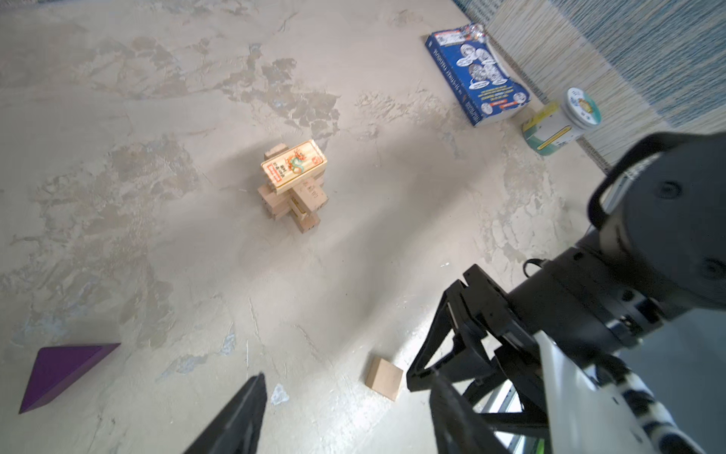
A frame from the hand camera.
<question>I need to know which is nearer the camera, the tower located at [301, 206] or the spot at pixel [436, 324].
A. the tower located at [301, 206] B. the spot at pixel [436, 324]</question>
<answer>B. the spot at pixel [436, 324]</answer>
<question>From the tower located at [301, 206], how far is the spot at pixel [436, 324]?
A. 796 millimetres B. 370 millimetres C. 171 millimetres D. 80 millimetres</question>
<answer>C. 171 millimetres</answer>
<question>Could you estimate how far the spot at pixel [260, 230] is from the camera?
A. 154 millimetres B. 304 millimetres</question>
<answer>B. 304 millimetres</answer>
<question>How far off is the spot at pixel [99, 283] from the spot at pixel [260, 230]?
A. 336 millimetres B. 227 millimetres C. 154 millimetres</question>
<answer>C. 154 millimetres</answer>
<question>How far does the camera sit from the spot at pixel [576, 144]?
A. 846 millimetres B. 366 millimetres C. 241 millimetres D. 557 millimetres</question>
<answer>D. 557 millimetres</answer>
